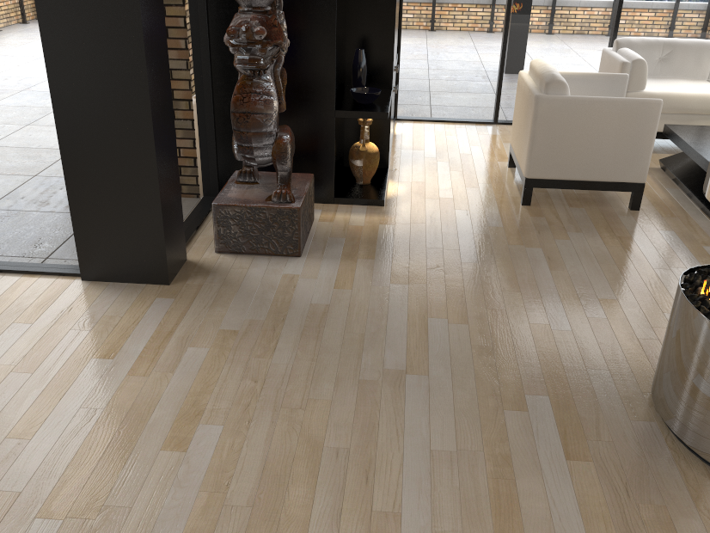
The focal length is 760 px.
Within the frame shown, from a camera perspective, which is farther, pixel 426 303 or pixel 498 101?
pixel 498 101

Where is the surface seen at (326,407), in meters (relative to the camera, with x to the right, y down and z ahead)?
(-0.12, 0.57, 3.04)

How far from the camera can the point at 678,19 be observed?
722 centimetres

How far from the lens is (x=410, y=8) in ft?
24.1

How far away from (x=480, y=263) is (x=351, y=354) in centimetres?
132

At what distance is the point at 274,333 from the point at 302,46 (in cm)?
217

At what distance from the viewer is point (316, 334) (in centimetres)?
361

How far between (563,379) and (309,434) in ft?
3.86

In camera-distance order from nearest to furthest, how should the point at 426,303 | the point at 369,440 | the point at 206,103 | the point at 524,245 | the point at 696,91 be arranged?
1. the point at 369,440
2. the point at 426,303
3. the point at 524,245
4. the point at 206,103
5. the point at 696,91

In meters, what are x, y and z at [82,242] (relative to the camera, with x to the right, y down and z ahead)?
(-1.44, -0.12, 4.02)

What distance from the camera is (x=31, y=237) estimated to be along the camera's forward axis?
163 inches

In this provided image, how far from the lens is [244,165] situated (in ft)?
15.8

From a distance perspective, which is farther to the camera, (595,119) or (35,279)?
(595,119)

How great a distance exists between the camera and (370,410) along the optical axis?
120 inches

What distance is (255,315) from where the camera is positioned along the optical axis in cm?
379

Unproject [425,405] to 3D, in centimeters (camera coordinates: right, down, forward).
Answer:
(29, 57, 308)

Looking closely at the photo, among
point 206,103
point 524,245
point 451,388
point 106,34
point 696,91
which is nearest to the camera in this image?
point 451,388

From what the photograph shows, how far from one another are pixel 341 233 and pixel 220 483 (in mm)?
2482

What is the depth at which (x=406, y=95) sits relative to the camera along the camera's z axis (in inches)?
301

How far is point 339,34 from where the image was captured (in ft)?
16.8

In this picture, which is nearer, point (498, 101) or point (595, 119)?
point (595, 119)

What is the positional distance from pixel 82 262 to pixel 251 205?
0.98 metres

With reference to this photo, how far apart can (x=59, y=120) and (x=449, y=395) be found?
7.54 feet
